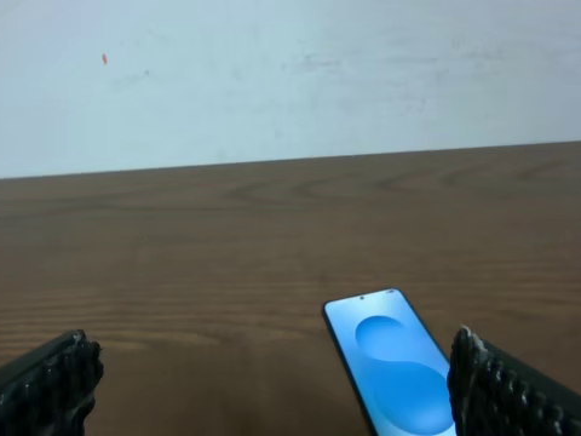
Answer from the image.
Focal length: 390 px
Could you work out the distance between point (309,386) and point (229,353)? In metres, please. 0.071
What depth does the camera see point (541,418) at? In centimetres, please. 7.0
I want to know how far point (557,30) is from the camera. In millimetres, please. 555
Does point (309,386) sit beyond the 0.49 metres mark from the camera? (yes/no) No.
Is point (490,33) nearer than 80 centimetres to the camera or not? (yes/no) Yes.
